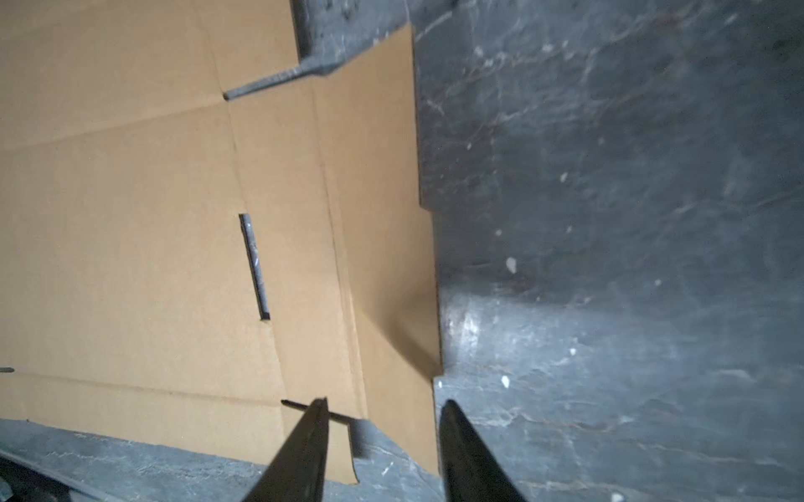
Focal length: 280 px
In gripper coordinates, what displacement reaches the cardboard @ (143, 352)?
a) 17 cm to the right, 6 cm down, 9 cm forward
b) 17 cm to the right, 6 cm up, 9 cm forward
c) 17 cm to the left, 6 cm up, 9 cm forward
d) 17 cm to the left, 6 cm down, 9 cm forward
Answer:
d
